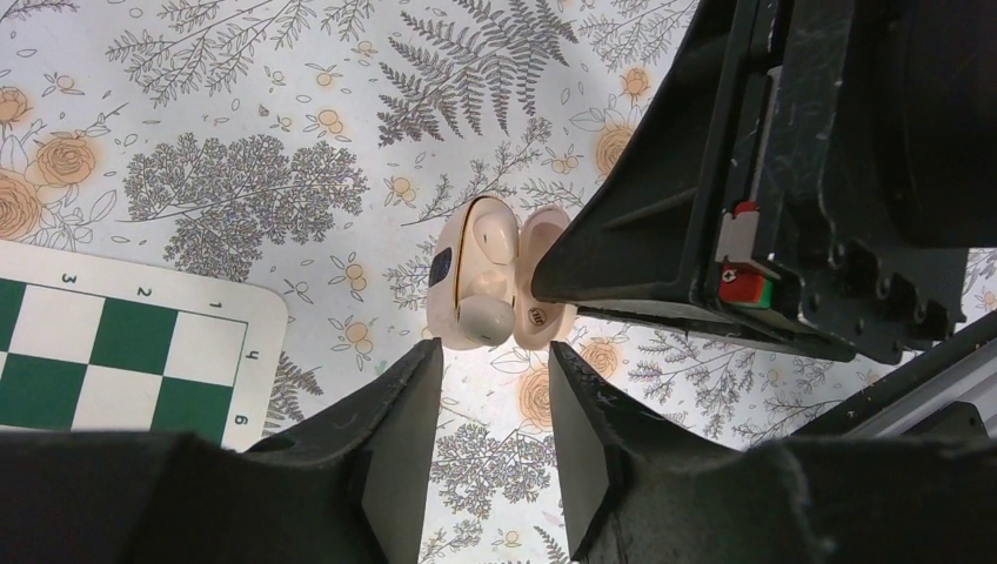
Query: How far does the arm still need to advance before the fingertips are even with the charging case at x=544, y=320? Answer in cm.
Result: 2.0
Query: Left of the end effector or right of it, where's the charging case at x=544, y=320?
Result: right
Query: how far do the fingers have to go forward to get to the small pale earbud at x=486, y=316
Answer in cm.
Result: 1.2
